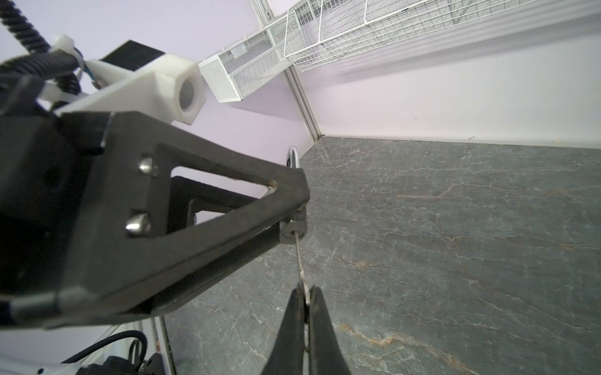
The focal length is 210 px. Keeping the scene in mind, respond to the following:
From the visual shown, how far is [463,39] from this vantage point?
0.416 m

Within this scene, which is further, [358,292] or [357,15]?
[357,15]

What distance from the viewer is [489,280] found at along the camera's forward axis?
0.289m

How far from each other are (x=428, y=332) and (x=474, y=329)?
0.170 feet

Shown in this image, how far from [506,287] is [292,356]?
0.356 metres

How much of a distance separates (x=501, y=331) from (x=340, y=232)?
26.8cm

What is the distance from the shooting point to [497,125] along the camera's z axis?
459 millimetres

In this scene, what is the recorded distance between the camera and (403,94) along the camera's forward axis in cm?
55.7

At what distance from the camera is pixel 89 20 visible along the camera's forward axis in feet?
1.466

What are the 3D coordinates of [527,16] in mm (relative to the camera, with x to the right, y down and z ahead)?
(369, -255, 347)

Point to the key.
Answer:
(299, 257)

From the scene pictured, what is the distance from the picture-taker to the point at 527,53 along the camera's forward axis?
370mm

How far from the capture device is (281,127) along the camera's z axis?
0.791 meters

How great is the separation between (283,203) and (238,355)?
1.313ft

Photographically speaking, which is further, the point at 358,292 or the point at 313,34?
the point at 313,34

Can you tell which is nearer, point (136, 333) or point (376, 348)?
point (376, 348)

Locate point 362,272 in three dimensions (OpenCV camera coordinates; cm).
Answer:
(10.4, 15.3, 37.2)

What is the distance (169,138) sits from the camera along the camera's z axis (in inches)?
3.35
